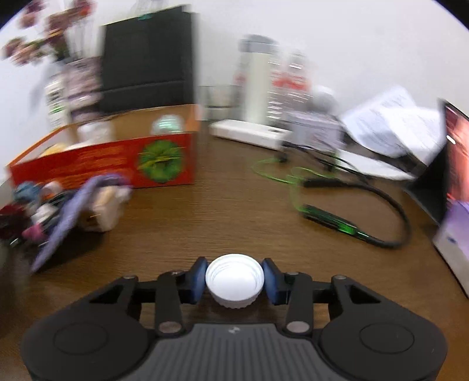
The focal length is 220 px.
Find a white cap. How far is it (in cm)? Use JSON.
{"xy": [233, 277], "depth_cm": 11.6}
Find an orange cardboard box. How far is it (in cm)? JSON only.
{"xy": [157, 160], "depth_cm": 24.0}
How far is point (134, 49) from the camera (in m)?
0.374
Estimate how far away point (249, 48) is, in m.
0.354
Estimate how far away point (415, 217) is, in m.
0.230
